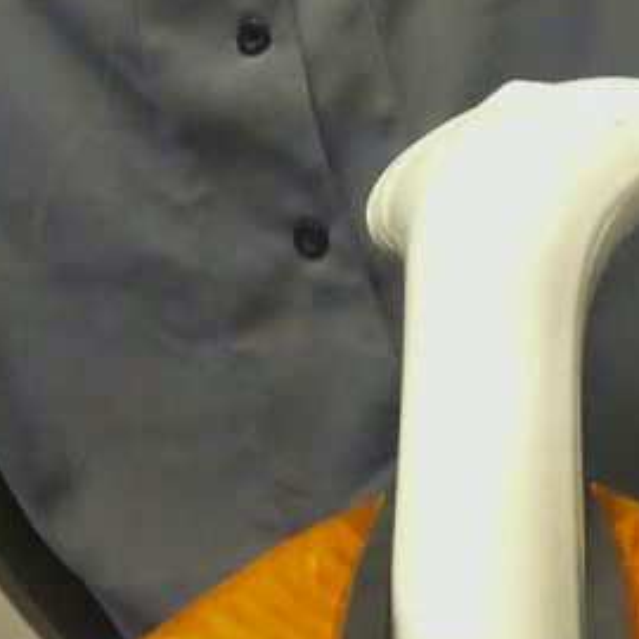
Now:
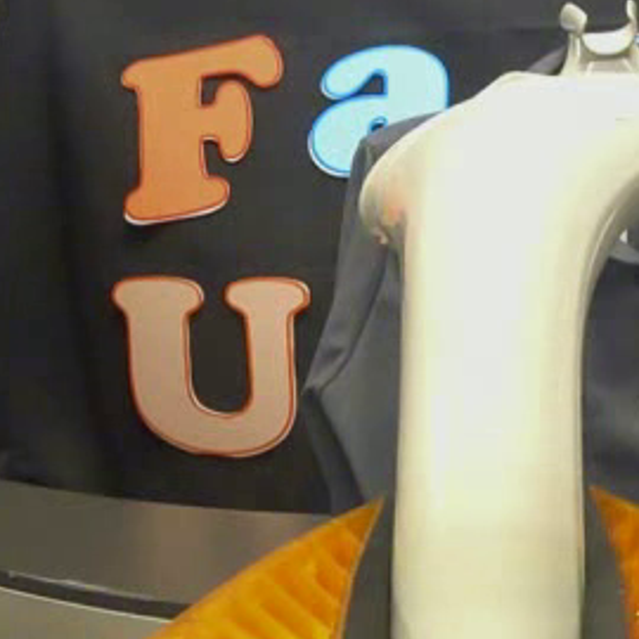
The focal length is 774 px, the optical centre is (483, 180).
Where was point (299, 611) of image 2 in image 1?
on the gripper
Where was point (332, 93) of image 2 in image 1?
out of view
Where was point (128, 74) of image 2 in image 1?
out of view
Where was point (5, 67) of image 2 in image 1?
out of view
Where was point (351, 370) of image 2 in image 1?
out of view
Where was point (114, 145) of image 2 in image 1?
out of view
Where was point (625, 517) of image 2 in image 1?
on the gripper
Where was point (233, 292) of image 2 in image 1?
out of view
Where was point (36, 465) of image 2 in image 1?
out of view
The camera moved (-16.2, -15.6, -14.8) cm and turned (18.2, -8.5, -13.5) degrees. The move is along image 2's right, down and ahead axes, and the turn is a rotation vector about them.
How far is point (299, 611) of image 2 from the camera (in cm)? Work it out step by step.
Match in image 1: it moves with the camera, so can't triangulate
Depth by eye ≈ 9.4 cm
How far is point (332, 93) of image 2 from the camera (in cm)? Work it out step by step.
Match in image 1: out of view, so can't triangulate
Depth by eye ≈ 125.4 cm
